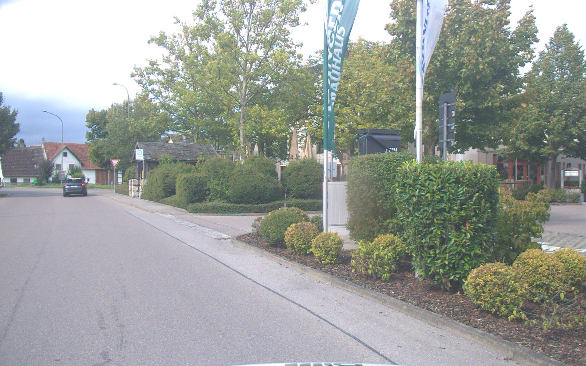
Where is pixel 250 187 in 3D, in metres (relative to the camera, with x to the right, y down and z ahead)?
(-1.98, 0.28, 20.66)

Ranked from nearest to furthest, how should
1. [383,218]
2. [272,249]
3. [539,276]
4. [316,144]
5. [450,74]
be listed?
[539,276]
[383,218]
[272,249]
[450,74]
[316,144]

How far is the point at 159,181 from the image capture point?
27.0 meters

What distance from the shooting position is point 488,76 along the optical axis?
13215mm

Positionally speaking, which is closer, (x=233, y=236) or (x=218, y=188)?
(x=233, y=236)

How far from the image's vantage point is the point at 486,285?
16.5 ft

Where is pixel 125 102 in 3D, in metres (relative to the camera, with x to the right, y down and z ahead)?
(-21.49, -9.27, 61.51)

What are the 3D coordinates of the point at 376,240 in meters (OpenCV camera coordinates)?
(1.30, 0.96, 8.17)

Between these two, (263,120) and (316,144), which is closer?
(263,120)

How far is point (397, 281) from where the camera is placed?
6.80 meters

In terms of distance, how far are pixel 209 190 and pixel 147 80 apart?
21.1 metres

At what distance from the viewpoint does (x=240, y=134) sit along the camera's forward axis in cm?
3180

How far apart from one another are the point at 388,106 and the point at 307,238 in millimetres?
7410

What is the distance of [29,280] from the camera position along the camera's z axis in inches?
312

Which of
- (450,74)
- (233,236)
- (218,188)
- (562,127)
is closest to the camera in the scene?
(233,236)

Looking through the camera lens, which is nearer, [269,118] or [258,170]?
[258,170]

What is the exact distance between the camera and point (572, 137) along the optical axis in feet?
91.9

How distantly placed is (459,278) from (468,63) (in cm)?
851

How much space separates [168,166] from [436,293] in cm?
2462

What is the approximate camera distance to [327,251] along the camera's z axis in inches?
324

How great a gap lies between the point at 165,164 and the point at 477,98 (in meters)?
20.2

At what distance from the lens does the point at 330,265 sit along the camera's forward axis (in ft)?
26.7

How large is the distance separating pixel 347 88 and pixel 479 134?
1675cm
